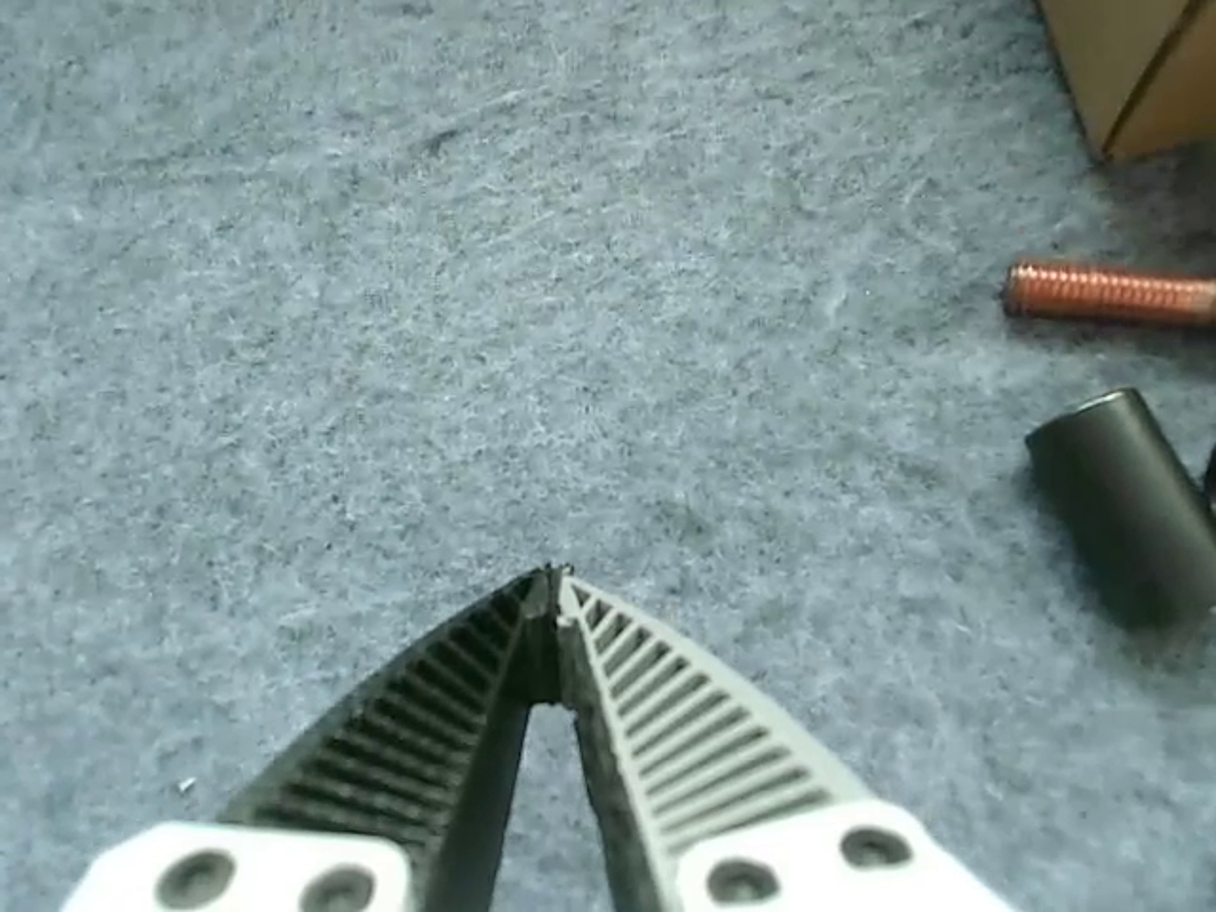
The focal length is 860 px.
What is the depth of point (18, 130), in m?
0.211
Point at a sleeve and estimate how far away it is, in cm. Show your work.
Pixel: (1123, 498)
Opposite edges: (1077, 407), (1196, 621)
Apparent size = √((1196 - 1077)² + (621 - 407)²) = 245 px
Real size ≈ 3.4 cm
Depth = focal length × real size / apparent size = 860 × 3.4 / 245 = 11.9 cm
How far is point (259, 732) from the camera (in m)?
0.160
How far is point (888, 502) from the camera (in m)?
0.146
